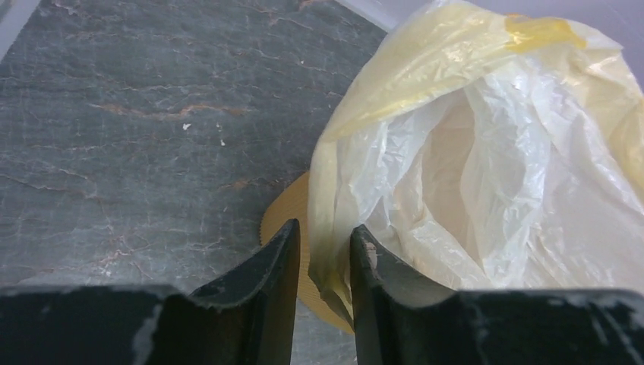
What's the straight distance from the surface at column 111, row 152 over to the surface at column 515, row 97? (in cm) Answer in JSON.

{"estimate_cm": 38.8}

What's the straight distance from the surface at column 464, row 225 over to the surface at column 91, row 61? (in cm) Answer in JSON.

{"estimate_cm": 42.6}

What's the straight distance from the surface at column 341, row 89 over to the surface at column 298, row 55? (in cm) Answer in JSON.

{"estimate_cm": 8.5}

